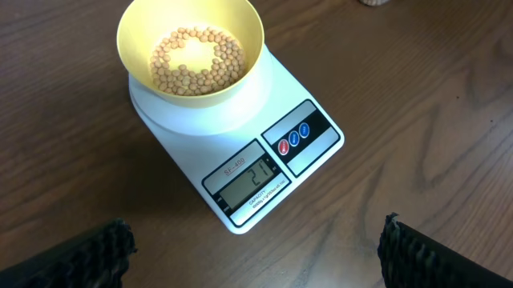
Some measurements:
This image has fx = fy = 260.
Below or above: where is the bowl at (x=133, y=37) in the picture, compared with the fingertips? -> The bowl at (x=133, y=37) appears above the fingertips in the picture.
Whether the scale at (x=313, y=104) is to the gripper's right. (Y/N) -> Y.
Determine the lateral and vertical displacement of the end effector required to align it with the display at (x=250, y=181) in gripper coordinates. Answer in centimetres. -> Move the gripper 0.7 centimetres to the left and 6.7 centimetres down.
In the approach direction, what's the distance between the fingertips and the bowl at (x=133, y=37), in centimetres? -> I'd say 16.7 centimetres.
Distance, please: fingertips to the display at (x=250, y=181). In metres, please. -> I'd put it at 0.151 metres.
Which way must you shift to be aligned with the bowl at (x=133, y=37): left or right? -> I'm going with left.
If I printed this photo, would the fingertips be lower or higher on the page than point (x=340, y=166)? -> In the photo, the fingertips appear lower than point (x=340, y=166).
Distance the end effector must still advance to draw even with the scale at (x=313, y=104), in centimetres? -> The scale at (x=313, y=104): 19.6 centimetres.
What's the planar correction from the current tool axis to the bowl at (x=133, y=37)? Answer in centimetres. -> The in-plane displacement from the gripper axis to the bowl at (x=133, y=37) amounts to 10.6 centimetres to the left and 5.7 centimetres up.
